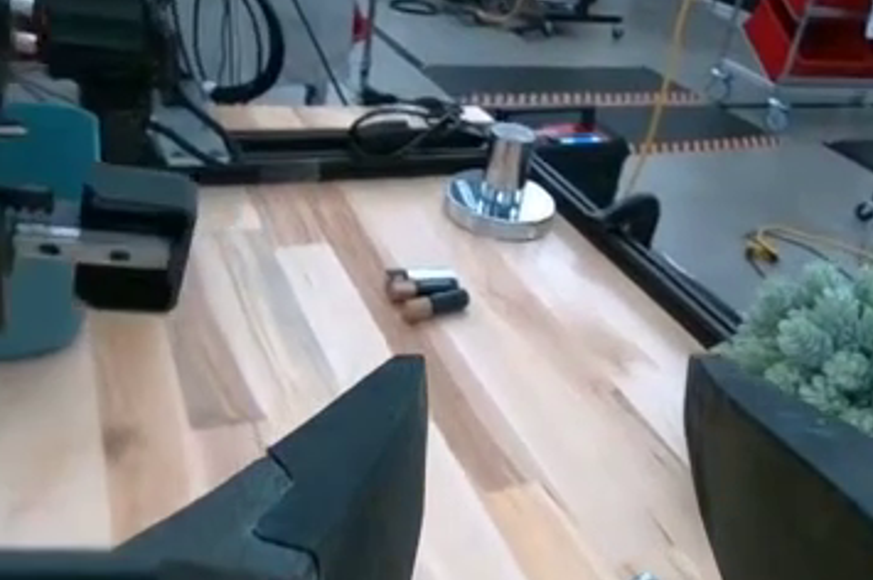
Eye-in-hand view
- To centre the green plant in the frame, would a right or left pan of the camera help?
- Right.
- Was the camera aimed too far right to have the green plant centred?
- No.
